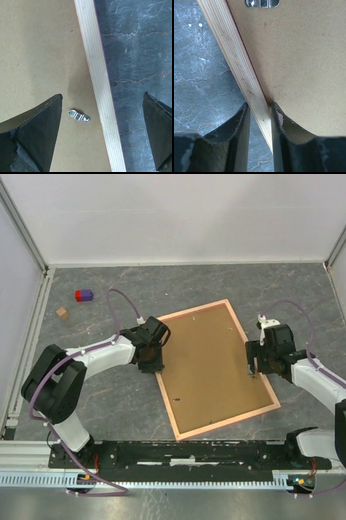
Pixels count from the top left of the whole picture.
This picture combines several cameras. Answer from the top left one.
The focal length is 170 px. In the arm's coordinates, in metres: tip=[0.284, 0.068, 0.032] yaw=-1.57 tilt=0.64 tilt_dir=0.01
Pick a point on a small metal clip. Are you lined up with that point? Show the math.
Small metal clip: at (79, 116)
Going straight down, the gripper lands at: (102, 90)
Offset right in the image ~ -0.025 m
Offset up in the image ~ -0.030 m
Image right, in the arm's axes = (cos(yaw), sin(yaw)) = (cos(-1.57), sin(-1.57)) = (0.001, -1.000)
Image up, in the arm's axes = (-sin(yaw), cos(yaw)) = (1.000, 0.001)
Move = offset right * image right + offset up * image up = -0.025 * (0.001, -1.000) + (-0.030) * (1.000, 0.001) = (-0.030, 0.025) m
Target = tip + move = (0.284, 0.068) + (-0.030, 0.025) = (0.254, 0.093) m
Length of the move = sqrt((-0.030)**2 + 0.025**2) = 0.039 m
Lined up (within 0.02 m)? 0.039 >= 0.02, so no
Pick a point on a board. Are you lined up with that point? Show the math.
Board: at (5, 42)
Going straight down, the gripper lands at: (102, 90)
Offset right in the image ~ -0.092 m
Offset up in the image ~ 0.047 m
Image right, in the arm's axes = (cos(yaw), sin(yaw)) = (cos(-1.57), sin(-1.57)) = (0.001, -1.000)
Image up, in the arm's axes = (-sin(yaw), cos(yaw)) = (1.000, 0.001)
Move = offset right * image right + offset up * image up = -0.092 * (0.001, -1.000) + 0.047 * (1.000, 0.001) = (0.047, 0.092) m
Target = tip + move = (0.284, 0.068) + (0.047, 0.092) = (0.331, 0.160) m
Length of the move = sqrt(0.047**2 + 0.092**2) = 0.103 m
Lined up (within 0.02 m)? 0.103 >= 0.02, so no
